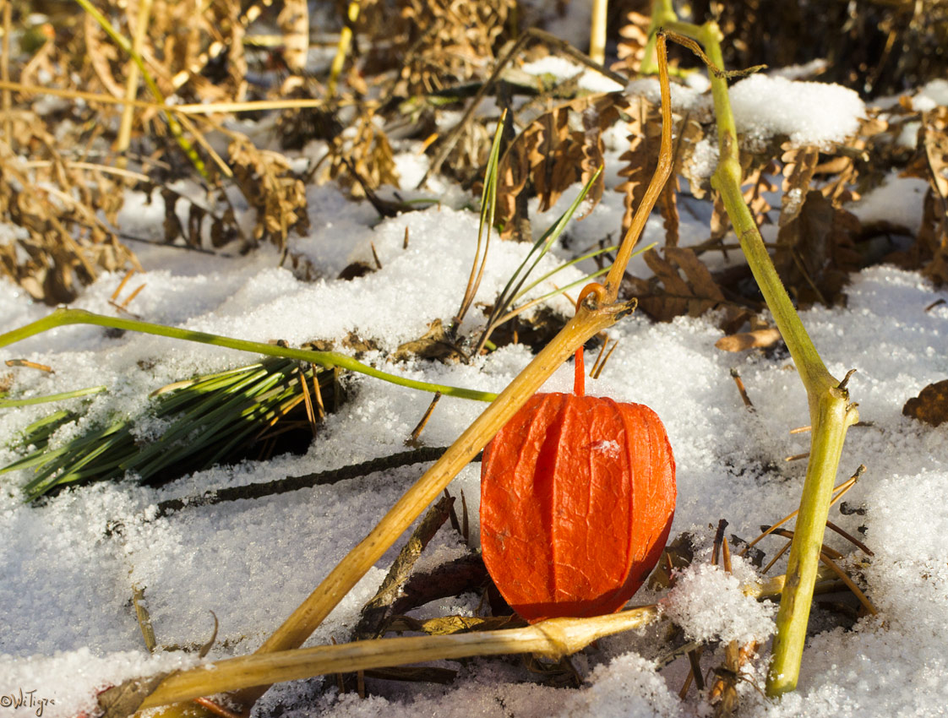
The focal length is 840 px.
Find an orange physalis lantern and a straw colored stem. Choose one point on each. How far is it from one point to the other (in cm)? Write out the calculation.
Orange physalis lantern: at (575, 503), depth ≈ 19.5 cm
Straw colored stem: at (652, 186), depth ≈ 19.2 cm
Difference in the image plane ≈ 7.5 cm
Depth difference = 19.5 - 19.2 = 0.3 cm
Distance = √(difference in the image plane² + depth difference²) = √(7.5² + 0.3²) = 7.5 cm
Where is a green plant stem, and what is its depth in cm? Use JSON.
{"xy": [813, 377], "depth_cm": 19.7}
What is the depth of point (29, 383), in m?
0.281
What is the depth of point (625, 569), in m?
0.192
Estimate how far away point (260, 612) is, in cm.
21.3
